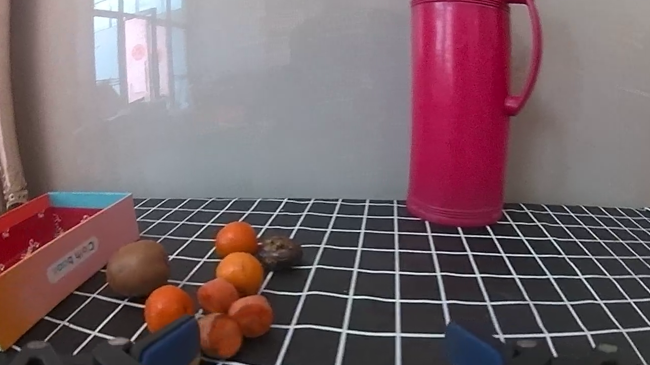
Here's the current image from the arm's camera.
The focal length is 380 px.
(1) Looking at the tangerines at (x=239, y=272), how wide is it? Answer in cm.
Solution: 3.8 centimetres
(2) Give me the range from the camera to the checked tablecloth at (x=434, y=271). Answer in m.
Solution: It's roughly 0.353 metres from the lens.
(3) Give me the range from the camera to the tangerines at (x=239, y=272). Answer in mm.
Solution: The tangerines at (x=239, y=272) sits about 296 millimetres away.
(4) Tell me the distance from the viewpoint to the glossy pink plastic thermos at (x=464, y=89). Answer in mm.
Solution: It's roughly 401 millimetres from the lens.
